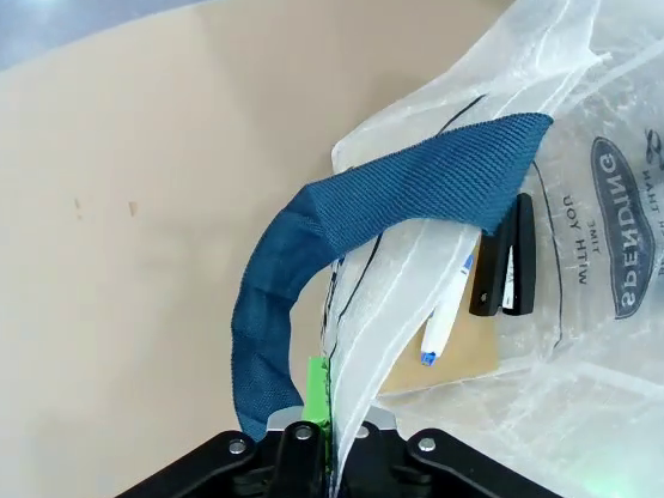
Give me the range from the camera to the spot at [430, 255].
Maybe 0.109 meters.
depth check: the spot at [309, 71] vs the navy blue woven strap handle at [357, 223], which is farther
The spot at [309, 71] is more distant.
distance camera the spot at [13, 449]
The spot at [13, 449] sits about 0.336 meters away.
